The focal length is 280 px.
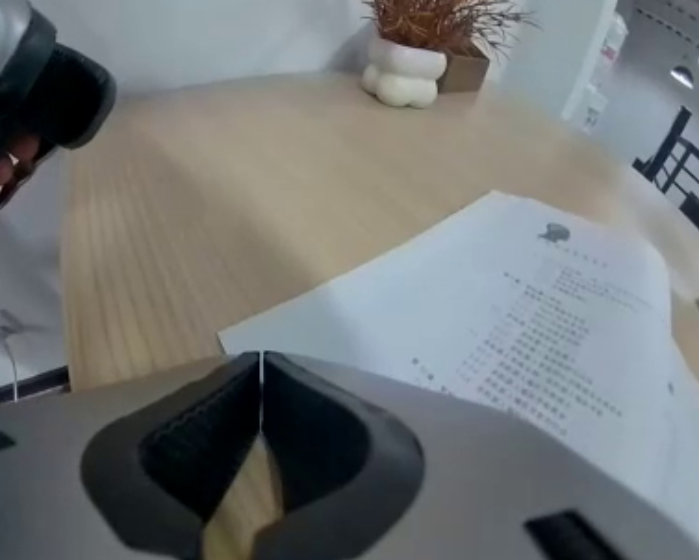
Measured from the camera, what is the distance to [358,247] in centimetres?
17.1

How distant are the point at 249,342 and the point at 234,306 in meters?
0.020

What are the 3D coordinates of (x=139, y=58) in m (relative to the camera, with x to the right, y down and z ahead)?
(-0.250, -0.275, 0.213)

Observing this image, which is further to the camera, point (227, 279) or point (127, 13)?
point (127, 13)

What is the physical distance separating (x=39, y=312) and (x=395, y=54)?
763 mm

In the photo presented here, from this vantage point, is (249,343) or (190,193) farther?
(190,193)

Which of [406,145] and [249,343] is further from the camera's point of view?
[406,145]

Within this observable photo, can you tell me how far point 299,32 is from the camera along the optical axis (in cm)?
33.4

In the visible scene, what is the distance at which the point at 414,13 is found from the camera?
244mm

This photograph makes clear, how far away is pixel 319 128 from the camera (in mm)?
260

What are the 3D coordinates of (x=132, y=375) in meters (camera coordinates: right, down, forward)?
(-0.086, 0.045, 0.095)

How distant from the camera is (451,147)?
298 mm

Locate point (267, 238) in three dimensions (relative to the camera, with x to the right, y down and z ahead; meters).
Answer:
(-0.047, -0.024, 0.157)

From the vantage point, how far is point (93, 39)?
0.156 metres

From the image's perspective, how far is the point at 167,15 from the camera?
0.642 feet

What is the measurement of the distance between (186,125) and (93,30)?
18.8 cm

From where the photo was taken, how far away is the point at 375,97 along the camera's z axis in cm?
35.5

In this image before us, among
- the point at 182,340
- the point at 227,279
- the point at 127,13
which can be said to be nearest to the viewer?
the point at 182,340

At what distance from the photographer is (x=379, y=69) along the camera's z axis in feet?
1.032

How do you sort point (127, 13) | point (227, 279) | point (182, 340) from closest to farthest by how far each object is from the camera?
point (182, 340) < point (227, 279) < point (127, 13)

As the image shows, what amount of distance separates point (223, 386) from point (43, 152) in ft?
0.386

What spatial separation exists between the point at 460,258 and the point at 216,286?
0.143 metres

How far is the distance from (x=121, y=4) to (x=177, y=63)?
0.359 feet
